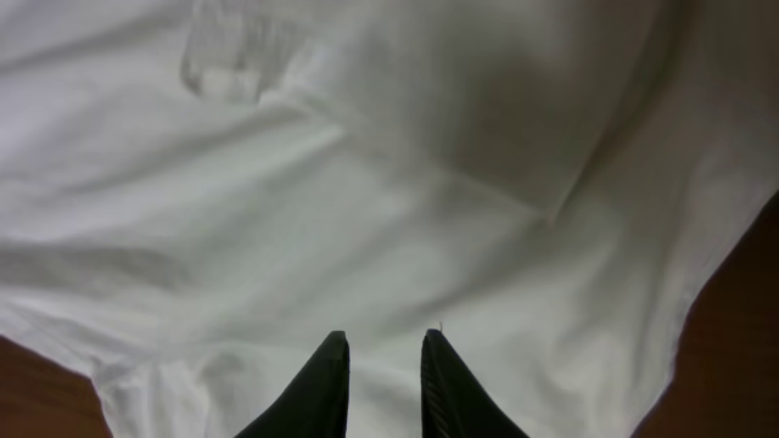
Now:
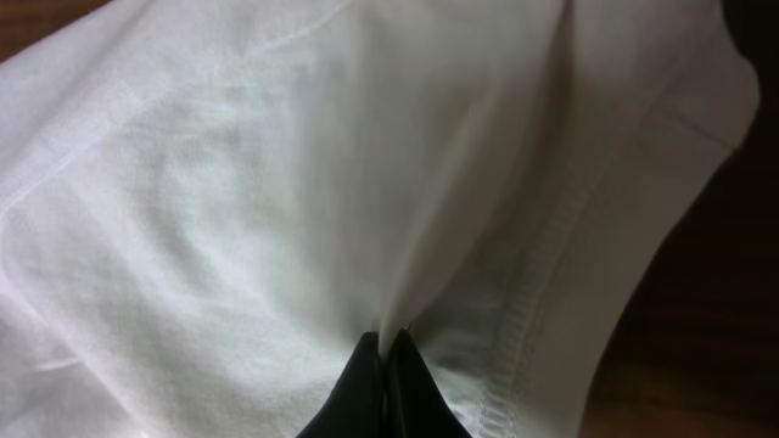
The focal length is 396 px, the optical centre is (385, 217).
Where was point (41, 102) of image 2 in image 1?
out of view
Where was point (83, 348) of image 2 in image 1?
out of view
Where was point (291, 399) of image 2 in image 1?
out of view
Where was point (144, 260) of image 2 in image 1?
out of view
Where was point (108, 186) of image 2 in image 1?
out of view
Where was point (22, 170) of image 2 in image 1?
out of view
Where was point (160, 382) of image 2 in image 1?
out of view
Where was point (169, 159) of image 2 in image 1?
out of view
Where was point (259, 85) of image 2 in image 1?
out of view
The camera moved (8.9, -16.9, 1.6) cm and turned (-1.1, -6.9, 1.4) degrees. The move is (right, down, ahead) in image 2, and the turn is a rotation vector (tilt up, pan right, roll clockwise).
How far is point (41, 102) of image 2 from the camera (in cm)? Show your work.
Same point in image 1: out of view, so can't triangulate
Depth ≈ 11.8 cm
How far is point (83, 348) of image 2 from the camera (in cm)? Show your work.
Same point in image 1: out of view, so can't triangulate
Depth ≈ 12.1 cm
